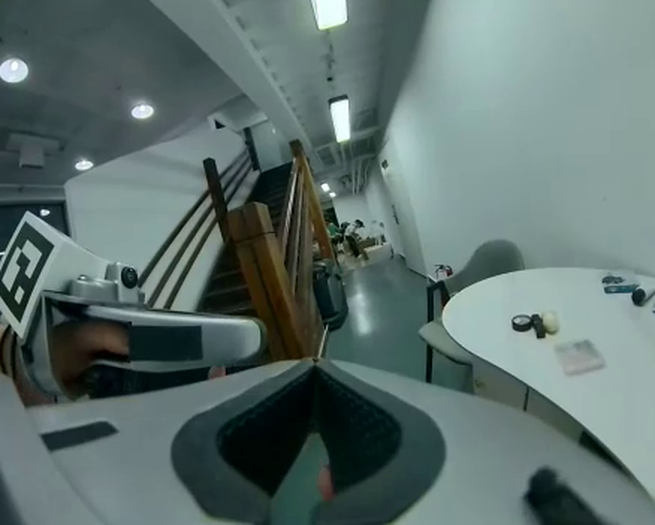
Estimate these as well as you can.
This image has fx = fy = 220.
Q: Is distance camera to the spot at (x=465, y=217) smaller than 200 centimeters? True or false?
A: True
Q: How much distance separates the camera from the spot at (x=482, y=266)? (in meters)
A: About 1.084 meters.
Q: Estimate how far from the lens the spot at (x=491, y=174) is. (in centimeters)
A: I'd estimate 101.6 centimeters.
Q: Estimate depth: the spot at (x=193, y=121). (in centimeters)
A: Depth: 431.5 centimeters.
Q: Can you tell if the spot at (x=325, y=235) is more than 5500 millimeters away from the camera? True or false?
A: False
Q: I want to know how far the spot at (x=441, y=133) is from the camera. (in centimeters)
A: Around 138.4 centimeters.
